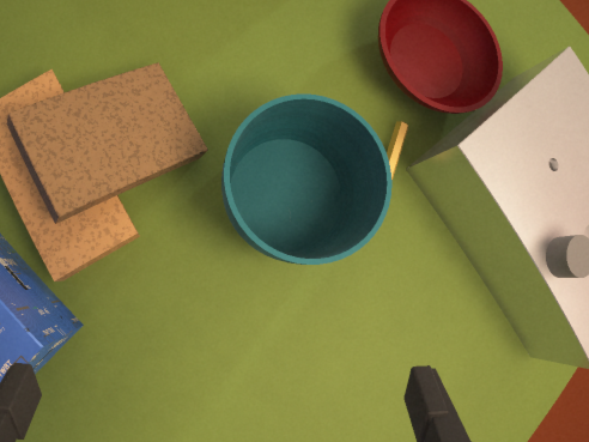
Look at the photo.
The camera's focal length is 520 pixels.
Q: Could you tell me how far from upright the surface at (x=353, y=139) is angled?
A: 4 degrees
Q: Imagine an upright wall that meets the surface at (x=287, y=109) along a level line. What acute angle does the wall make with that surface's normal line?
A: 87 degrees
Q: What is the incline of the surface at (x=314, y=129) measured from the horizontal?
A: 82 degrees
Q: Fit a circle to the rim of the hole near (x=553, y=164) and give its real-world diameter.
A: 8 mm
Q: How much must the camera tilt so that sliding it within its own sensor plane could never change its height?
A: 15 degrees
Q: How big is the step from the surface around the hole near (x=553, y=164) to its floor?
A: 6 mm
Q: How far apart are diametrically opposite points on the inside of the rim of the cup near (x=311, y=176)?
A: 78 mm
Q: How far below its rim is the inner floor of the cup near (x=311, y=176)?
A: 55 mm
